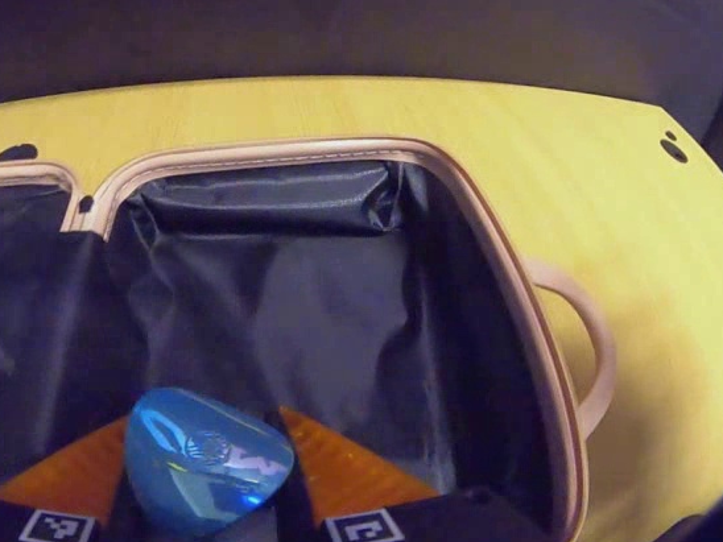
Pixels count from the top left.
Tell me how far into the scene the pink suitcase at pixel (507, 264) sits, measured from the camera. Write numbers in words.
Twenty-three centimetres.
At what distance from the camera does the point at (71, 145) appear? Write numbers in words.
Thirty-three centimetres.
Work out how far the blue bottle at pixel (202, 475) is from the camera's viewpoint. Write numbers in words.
Nine centimetres.
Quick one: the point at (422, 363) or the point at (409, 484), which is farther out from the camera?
The point at (422, 363).
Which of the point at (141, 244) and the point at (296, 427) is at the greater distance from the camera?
The point at (141, 244).
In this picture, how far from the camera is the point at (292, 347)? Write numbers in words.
Twenty-five centimetres.
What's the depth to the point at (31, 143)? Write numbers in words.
Thirty-two centimetres.
